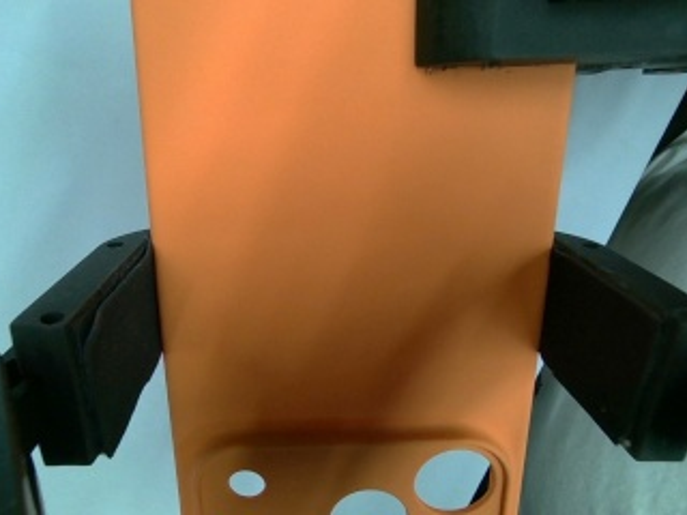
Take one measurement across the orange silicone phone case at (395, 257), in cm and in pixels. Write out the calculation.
Actual size: about 7.1 cm
Edges: (157, 257), (546, 257)
Size in the image = 546 - 157 = 389 px
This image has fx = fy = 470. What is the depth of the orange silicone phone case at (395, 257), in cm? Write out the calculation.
Depth = focal length * actual size / size in the image = 470 * 7.1 / 389 = 8.6 cm
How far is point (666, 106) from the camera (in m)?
0.208
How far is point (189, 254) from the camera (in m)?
0.084
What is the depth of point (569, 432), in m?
0.247
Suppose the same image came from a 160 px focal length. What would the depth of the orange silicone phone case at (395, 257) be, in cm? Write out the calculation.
Depth = focal length * actual size / size in the image = 160 * 7.1 / 389 = 2.9 cm
